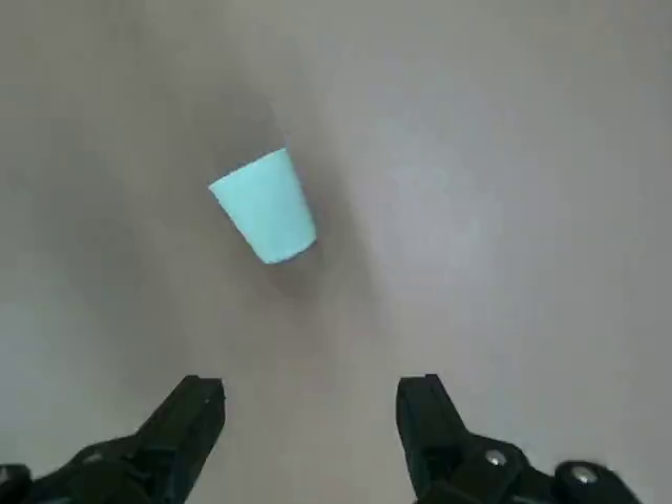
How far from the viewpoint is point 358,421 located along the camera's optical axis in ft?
1.390

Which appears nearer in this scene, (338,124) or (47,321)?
(338,124)

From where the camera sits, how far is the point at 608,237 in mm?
380

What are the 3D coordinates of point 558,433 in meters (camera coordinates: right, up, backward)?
(0.225, -0.182, -0.414)

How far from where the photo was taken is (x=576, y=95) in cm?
36.2

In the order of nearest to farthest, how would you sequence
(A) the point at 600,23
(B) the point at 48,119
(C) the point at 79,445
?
(A) the point at 600,23
(B) the point at 48,119
(C) the point at 79,445

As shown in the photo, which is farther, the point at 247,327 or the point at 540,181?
the point at 247,327

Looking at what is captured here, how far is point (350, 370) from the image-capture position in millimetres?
415

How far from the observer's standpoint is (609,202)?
0.375 metres

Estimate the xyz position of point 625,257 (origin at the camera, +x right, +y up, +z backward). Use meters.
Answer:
(0.272, -0.001, -0.382)

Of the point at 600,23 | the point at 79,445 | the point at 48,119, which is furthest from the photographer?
the point at 79,445

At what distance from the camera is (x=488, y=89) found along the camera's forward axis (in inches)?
14.42

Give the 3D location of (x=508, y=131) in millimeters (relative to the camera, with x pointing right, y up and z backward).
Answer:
(156, 114, -371)

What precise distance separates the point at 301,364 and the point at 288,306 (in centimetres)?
6.4

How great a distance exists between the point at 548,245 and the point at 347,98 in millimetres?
235

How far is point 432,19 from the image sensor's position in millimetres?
360

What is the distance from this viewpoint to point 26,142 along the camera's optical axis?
0.398 m

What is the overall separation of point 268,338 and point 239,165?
17.5cm

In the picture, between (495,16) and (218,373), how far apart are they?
1.417 feet

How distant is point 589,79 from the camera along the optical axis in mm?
360

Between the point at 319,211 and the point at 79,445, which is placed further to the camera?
the point at 79,445

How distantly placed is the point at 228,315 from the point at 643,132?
0.427 m

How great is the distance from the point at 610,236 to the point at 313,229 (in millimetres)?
280
